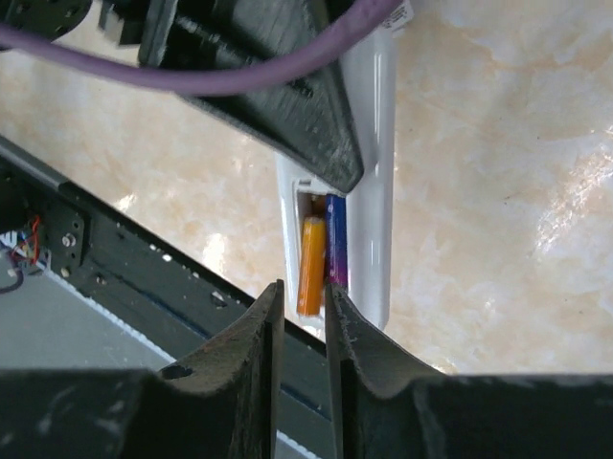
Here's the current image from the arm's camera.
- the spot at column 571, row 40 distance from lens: 22 cm
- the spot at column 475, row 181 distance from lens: 27 cm
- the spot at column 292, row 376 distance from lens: 39 cm
